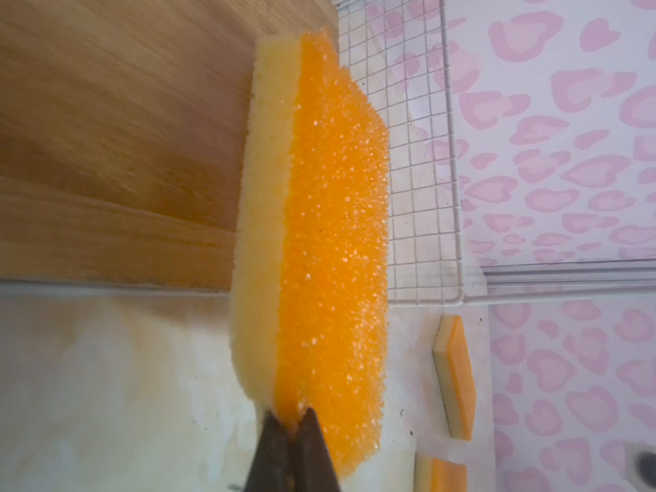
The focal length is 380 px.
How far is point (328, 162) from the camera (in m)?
0.107
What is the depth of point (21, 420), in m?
0.099
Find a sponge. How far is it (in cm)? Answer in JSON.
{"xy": [311, 238], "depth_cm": 9.6}
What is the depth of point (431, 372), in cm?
40.2
